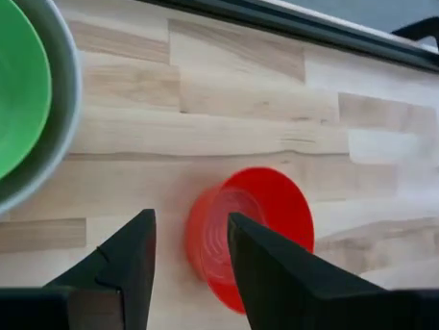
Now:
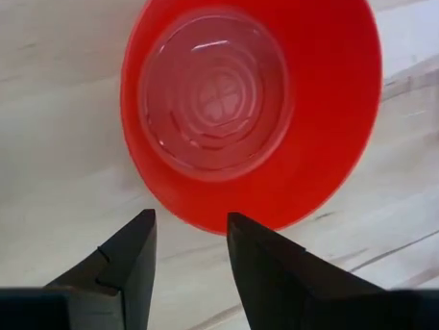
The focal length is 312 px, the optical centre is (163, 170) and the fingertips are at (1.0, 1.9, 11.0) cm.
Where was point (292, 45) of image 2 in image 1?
[268, 212]
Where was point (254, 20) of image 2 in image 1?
[251, 196]
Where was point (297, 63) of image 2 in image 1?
[270, 222]
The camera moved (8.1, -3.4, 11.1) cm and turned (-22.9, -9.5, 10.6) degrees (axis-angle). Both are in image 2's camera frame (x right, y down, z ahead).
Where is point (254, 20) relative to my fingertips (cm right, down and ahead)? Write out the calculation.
Same point in image 1: (251, 196)
Lens distortion: small
With the camera's turn undone = (251, 196) rotated by (22.9, 9.5, -10.6) degrees = (309, 41)
Parallax in x = 309 − 254 = 55 px
Pixels from centre = 309 − 163 = 146 px
Depth = (focal length × move right − pixels from centre × move ahead) / parallax = (312 × 8.1 − 146 × 11.1) / 55 = (2527.2 − 1620.6) / 55 = 906.6 / 55 = 16.5 cm
Right of the camera = (x − centre x) × depth / focal length = (254 − 163) × 16.5 / 312 = 4.8 cm
Down from the camera = (y − centre y) × depth / focal length = (20 − 170) × 16.5 / 312 = -7.9 cm
Offset = (right, down, depth) − fingertips = (4.8, -7.9, 16.5) − (1.0, 1.9, 11.0) = (3.8, -9.8, 5.5) cm
Would the fingertips close on that exact spot? no
